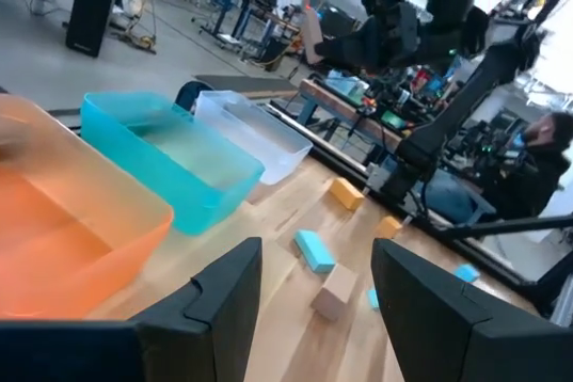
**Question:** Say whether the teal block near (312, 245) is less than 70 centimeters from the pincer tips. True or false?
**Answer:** true

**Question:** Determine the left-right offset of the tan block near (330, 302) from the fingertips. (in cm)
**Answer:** 2.9 centimeters to the right

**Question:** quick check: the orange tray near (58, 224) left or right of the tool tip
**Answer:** left

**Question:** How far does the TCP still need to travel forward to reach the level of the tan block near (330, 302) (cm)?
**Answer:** 20.0 centimeters

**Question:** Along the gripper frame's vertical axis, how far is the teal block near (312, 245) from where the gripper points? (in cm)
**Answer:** 15.5 centimeters down

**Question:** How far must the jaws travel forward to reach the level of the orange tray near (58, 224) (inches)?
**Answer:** 6.5 inches

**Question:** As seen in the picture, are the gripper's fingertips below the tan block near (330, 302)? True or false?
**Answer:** false

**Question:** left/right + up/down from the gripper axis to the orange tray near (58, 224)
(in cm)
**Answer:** 20.7 centimeters to the left, then 6.6 centimeters down

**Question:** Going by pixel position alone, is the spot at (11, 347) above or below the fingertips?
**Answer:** below

